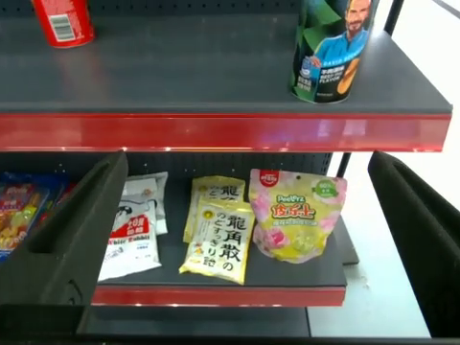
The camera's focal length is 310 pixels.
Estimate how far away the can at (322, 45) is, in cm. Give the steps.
Real size ≈ 6.0 cm
Edge pixels: (296, 39), (360, 55)
Size in the image = √((360 - 296)² + (55 - 39)²) = 66 px
Depth = focal length × real size / size in the image = 310 × 6.0 / 66 = 28.2 cm
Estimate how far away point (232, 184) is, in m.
0.791
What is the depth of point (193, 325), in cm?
95.9
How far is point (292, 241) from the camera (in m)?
0.613
